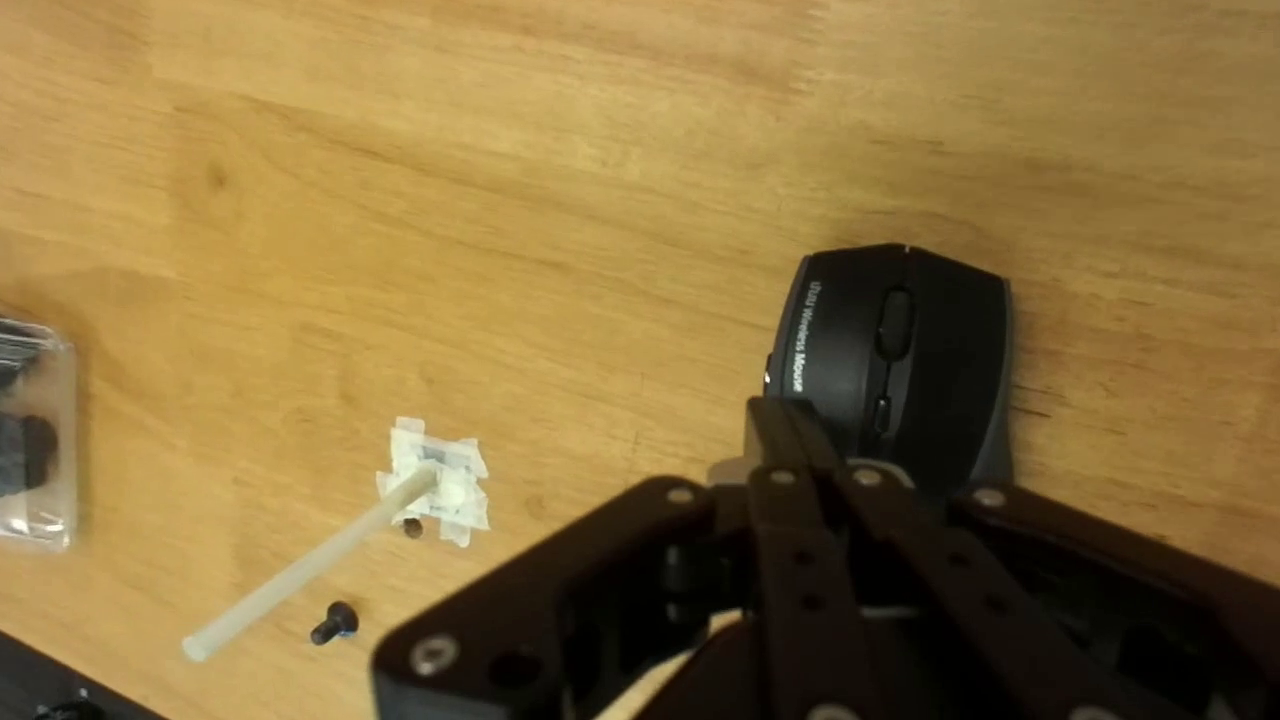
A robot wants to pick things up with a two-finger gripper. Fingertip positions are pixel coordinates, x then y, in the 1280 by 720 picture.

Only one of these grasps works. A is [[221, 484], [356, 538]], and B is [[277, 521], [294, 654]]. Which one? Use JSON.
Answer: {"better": "B", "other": "misses"}

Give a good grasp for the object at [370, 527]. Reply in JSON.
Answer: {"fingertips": [[248, 561], [324, 596]]}

